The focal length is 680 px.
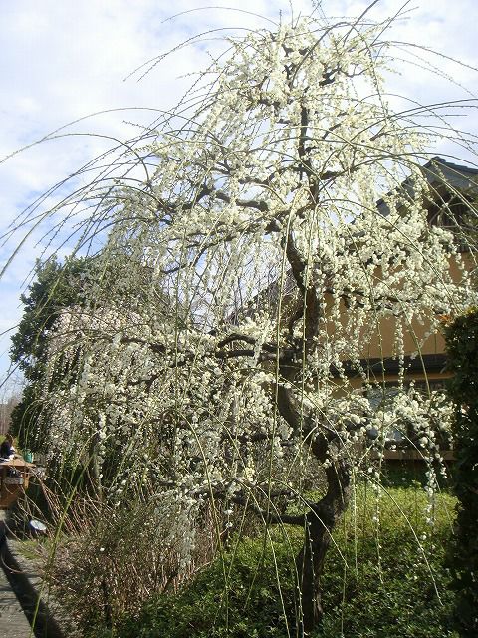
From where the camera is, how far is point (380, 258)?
3090mm

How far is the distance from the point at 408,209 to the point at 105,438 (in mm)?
1794

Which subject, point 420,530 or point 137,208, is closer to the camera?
point 137,208

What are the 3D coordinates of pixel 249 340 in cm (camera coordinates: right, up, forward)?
(5, -9, 297)

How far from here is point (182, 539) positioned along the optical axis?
3.12 meters

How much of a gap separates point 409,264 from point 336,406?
2.47ft

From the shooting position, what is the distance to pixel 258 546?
4414 millimetres

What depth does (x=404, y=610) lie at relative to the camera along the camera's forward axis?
324 cm

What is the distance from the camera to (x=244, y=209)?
250cm

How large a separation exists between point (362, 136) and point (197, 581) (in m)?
2.74

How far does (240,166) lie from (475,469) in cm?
127

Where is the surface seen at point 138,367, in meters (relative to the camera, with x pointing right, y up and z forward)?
(-0.43, -0.21, 2.93)

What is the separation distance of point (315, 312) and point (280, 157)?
954 mm

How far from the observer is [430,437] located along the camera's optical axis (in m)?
2.87

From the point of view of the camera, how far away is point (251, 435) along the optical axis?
140 inches

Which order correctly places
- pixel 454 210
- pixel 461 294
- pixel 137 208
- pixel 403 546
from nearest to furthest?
1. pixel 137 208
2. pixel 461 294
3. pixel 403 546
4. pixel 454 210

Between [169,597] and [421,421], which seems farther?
[169,597]

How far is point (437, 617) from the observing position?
122 inches

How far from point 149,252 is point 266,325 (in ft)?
1.93

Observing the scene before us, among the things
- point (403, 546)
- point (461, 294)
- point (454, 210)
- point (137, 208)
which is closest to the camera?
point (137, 208)

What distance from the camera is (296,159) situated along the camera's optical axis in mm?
1707

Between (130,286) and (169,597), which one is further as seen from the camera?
(169,597)

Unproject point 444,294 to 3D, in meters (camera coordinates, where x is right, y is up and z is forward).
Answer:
(0.84, 0.10, 2.77)
